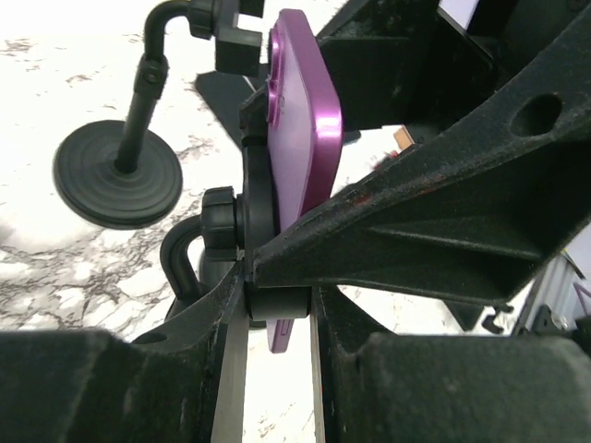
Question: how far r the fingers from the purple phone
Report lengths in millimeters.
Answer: 73

